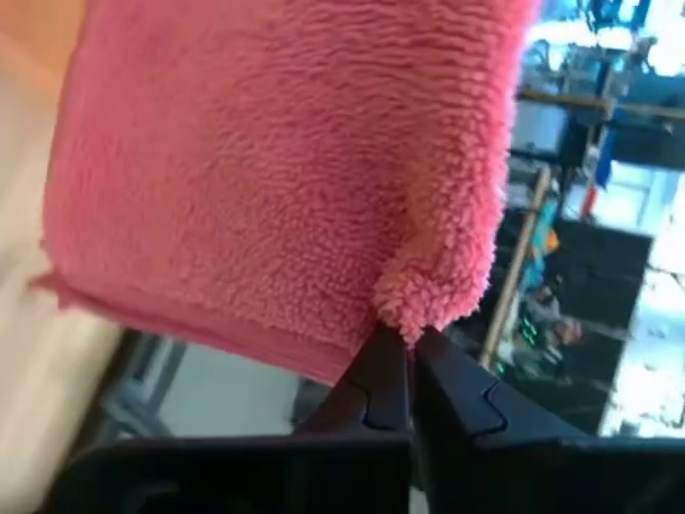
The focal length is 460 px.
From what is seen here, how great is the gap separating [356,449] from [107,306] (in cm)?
14.3

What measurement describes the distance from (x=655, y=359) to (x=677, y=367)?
11.8cm

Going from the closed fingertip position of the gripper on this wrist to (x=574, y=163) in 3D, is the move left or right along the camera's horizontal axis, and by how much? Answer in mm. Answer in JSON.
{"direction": "right", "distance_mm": 1300}

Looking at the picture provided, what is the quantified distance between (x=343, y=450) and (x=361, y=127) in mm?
91

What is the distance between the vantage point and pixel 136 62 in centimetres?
14.0

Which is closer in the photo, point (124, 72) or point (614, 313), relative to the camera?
point (124, 72)

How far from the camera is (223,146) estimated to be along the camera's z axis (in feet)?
0.420

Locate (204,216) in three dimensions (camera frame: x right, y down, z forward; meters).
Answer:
(-0.038, -0.011, 0.133)

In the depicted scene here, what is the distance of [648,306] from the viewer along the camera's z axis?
100.07 inches

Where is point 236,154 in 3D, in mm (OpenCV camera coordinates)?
(-28, -27, 126)

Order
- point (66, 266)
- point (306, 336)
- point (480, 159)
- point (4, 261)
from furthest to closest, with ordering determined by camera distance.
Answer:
point (4, 261) > point (66, 266) > point (306, 336) > point (480, 159)

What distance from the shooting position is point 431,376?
7.9cm

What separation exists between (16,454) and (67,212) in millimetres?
197

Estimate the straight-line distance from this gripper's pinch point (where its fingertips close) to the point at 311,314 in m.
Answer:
0.029

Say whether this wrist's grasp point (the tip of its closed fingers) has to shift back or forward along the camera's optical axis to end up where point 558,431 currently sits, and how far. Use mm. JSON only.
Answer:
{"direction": "back", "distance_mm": 50}

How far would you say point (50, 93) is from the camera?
233 millimetres

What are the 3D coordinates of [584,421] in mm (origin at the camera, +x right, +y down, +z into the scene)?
(1336, 910, 2450)

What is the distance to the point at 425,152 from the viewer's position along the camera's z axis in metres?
0.105

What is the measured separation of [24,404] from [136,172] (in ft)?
0.653

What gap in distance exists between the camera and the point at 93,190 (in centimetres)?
14.8

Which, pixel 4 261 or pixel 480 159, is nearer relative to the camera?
pixel 480 159

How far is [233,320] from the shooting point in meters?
0.133

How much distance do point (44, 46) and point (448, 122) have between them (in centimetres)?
21.5

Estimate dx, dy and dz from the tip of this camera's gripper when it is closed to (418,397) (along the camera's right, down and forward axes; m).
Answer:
(-0.003, 0.007, -0.022)

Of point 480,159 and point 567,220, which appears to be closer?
point 480,159

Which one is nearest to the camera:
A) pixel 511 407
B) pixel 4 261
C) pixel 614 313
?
pixel 511 407

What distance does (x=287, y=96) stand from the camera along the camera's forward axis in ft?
0.391
